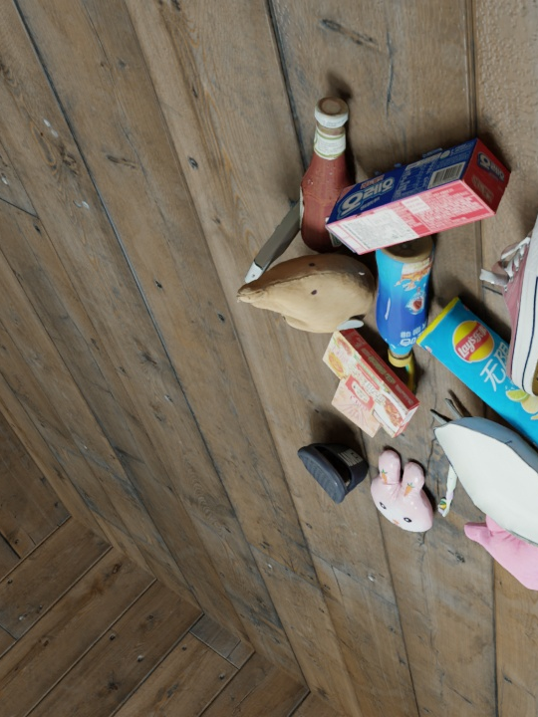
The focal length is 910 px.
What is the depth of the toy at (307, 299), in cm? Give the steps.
Opposite edges: (236, 293), (376, 293)
Physical size parallel to the image plane ≈ 16.5 cm
Apparent size = 376 - 236 = 140 px
Distance = focal length * physical size / apparent size = 910 * 16.5 / 140 = 107.2 cm
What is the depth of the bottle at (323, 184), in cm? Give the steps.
Opposite edges: (342, 99), (313, 250)
Physical size parallel to the image plane ≈ 17.1 cm
Apparent size = sqrt((342 - 313)^2 + (250 - 99)^2) = 154 px
Distance = focal length * physical size / apparent size = 910 * 17.1 / 154 = 101.0 cm
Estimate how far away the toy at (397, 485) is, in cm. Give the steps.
Opposite edges: (388, 447), (410, 532)
Physical size parallel to the image plane ≈ 14.1 cm
Apparent size = sqrt((410 - 388)^2 + (532 - 447)^2) = 88 px
Distance = focal length * physical size / apparent size = 910 * 14.1 / 88 = 145.8 cm
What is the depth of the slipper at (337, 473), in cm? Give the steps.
Opposite edges: (300, 447), (344, 499)
Physical size parallel to the image plane ≈ 11.4 cm
Apparent size = sqrt((344 - 300)^2 + (499 - 447)^2) = 68 px
Distance = focal length * physical size / apparent size = 910 * 11.4 / 68 = 152.6 cm
